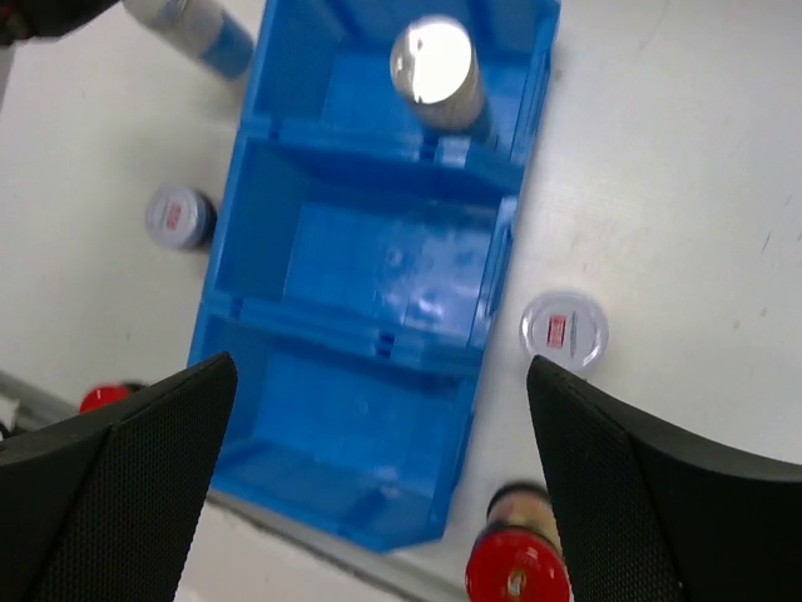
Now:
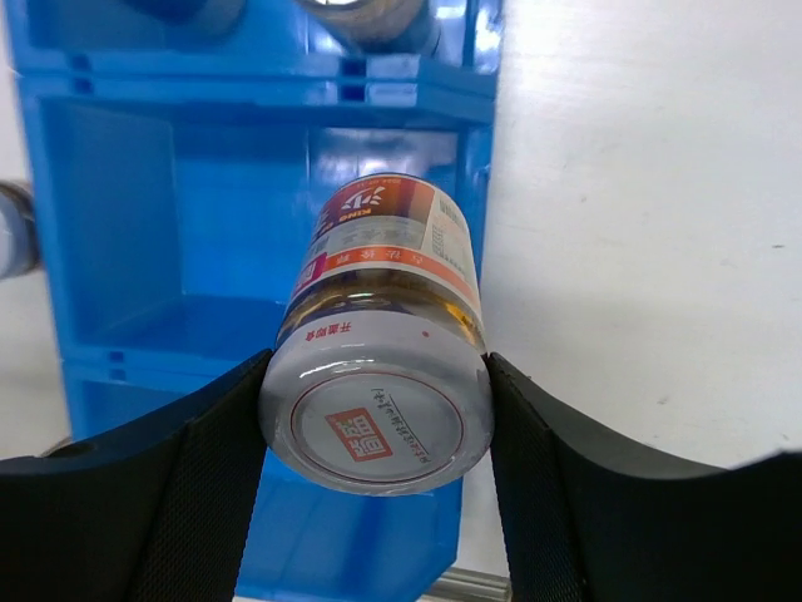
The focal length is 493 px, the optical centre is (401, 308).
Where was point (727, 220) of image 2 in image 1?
[694, 296]
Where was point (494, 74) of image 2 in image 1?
[521, 164]
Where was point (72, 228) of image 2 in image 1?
[237, 217]
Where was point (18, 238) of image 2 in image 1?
[198, 226]
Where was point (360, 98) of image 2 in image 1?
[431, 158]
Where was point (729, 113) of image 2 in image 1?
[695, 219]
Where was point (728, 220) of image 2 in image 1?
[695, 296]
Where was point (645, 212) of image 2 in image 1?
[631, 282]
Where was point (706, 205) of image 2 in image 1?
[678, 282]
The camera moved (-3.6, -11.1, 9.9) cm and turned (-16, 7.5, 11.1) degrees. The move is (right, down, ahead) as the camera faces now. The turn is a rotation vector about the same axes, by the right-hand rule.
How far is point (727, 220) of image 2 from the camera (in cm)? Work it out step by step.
Same point in image 1: (694, 296)
Lens distortion: small
Without the rotation = (694, 296) rotated by (16, -7.5, -11.1) degrees = (606, 109)
Parallax in x = 606 - 727 = -121 px
Pixels from centre = 606 - 401 = 205 px
Depth = (focal length * move right - pixels from centre * move ahead) / parallax = (493 * (-3.6) - 205 * 9.9) / (-121) = (-1774.8 - 2029.5) / (-121) = -3804.3 / (-121) = 31.4 cm
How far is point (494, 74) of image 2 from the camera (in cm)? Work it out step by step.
Same point in image 1: (521, 164)
Lens distortion: small
Without the rotation = (521, 164) rotated by (16, -7.5, -11.1) degrees = (419, -15)
Parallax in y = -15 - 74 = -89 px
Pixels from centre = -15 - 308 = -323 px
Depth = (focal length * move down - pixels from centre * move ahead) / parallax = (493 * (-11.1) - (-323) * 9.9) / (-89) = (-5472.3 - (-3197.7)) / (-89) = -2274.6 / (-89) = 25.6 cm
